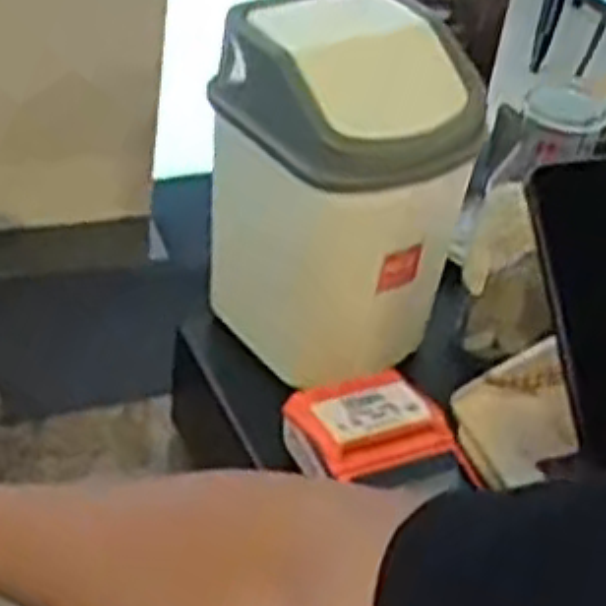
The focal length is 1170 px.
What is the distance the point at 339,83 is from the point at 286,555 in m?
0.48

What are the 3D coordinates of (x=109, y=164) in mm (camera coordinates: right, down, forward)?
(-160, -115, 970)

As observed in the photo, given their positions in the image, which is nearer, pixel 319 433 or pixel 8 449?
pixel 319 433

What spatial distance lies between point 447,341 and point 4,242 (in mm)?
438

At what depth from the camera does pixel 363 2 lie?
0.72 metres

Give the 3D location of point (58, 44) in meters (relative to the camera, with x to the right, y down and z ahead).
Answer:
(-0.168, -0.177, 0.804)

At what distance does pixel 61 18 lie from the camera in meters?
0.78

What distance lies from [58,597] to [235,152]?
12.42 inches

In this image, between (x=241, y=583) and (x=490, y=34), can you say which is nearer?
(x=241, y=583)

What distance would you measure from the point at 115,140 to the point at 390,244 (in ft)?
1.10

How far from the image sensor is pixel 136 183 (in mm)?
1021

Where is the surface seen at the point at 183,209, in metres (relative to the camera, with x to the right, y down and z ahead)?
(-0.102, -0.080, 1.010)

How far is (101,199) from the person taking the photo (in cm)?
99.6

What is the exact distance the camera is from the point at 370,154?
640mm

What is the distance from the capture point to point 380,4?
2.347ft

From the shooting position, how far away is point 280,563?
389 mm

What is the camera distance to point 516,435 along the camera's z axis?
725 millimetres

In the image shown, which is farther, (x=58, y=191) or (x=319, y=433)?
(x=58, y=191)

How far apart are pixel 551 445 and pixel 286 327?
0.612 feet

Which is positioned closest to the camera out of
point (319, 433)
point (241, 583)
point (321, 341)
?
point (241, 583)

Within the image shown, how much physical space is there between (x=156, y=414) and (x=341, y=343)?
0.547 ft

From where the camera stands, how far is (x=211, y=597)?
1.327ft

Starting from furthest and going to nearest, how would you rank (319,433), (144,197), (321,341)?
(144,197), (321,341), (319,433)
